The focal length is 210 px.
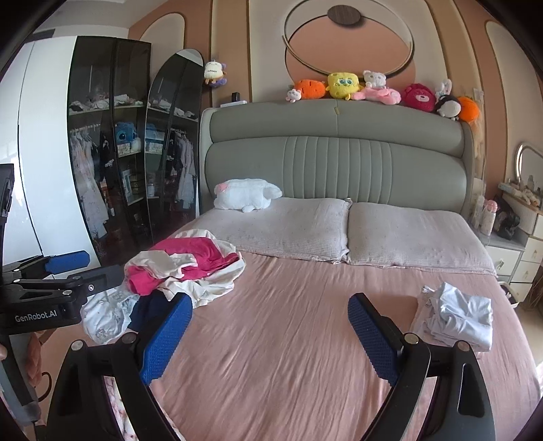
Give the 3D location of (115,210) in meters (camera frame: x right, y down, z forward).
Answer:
(-1.216, -0.201, 1.302)

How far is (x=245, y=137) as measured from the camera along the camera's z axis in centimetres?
108.8

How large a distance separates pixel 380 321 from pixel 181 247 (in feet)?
2.453

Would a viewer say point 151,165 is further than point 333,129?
Yes

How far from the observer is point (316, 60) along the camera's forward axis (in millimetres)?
870

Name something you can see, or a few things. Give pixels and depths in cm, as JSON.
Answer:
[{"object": "pink bed sheet", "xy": [288, 305], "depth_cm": 53.4}, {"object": "white printed garment", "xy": [105, 311], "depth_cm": 44.6}]

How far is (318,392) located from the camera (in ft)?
1.014

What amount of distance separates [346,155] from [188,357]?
0.996 meters

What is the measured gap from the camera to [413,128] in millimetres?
765

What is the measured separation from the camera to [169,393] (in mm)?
298

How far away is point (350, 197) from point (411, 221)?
322 mm

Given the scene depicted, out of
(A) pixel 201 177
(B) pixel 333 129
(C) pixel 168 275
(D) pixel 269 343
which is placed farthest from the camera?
(A) pixel 201 177

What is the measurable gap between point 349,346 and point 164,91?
213.2 centimetres

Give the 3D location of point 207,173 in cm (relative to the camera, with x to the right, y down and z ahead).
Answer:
(-37.6, -36.7, 116.4)

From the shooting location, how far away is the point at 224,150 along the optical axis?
1.107m

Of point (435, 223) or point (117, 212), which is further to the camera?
point (117, 212)

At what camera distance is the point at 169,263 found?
1.834 ft

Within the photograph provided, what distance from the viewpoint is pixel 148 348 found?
0.062m
